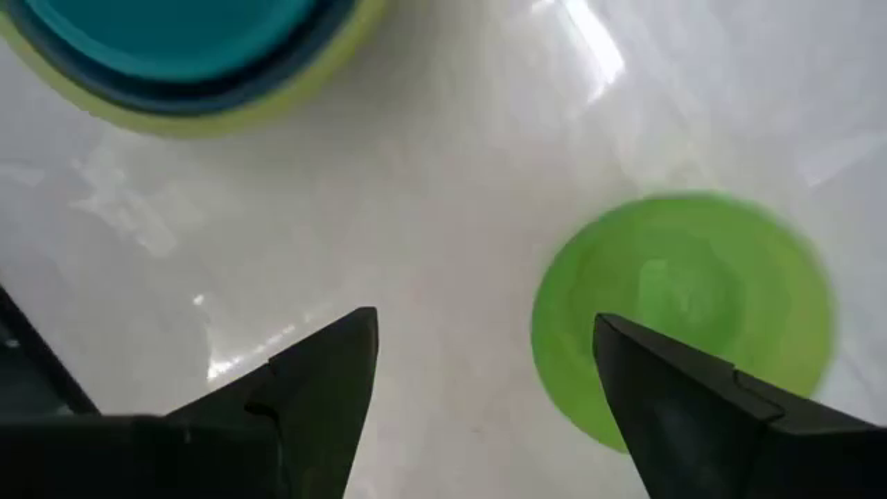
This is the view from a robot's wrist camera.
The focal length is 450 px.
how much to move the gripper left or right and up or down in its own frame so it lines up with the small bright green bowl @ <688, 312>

right by 0.101 metres and down by 0.043 metres

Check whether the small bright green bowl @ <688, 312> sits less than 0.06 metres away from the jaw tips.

nope

